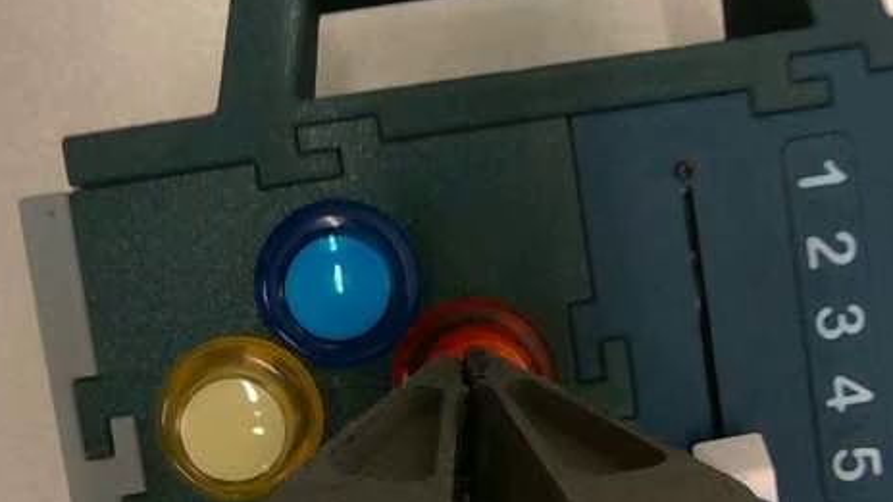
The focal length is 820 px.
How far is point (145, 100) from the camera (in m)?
0.249
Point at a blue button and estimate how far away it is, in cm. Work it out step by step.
Pixel: (341, 283)
Endpoints: (314, 335), (361, 240)
Span in pixels = √((361 − 314)² + (335 − 240)²) = 106 px
Actual span ≈ 2.0 cm
Distance from the camera = focal length × actual span ÷ span in pixels = 820 × 2.0 ÷ 106 = 15.5 cm
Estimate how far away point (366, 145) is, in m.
0.163
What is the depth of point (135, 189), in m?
0.163
